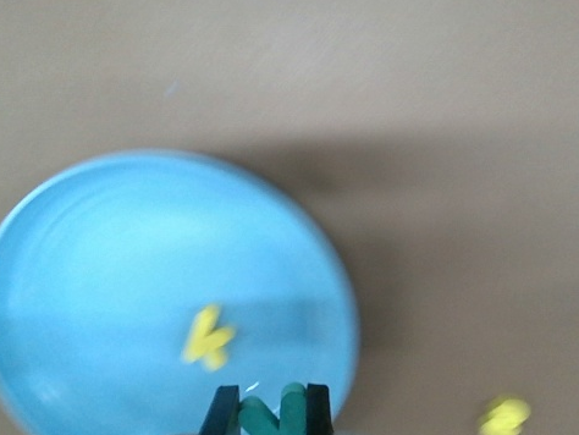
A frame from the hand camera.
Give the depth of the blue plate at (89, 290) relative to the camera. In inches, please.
Around 10.3 inches.

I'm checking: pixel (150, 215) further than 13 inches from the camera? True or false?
false

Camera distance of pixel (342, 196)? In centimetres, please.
About 25.0 centimetres from the camera.

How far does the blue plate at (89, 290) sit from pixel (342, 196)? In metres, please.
Approximately 0.147 metres.

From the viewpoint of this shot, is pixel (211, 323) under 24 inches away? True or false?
true

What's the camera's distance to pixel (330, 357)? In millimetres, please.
About 251 millimetres.

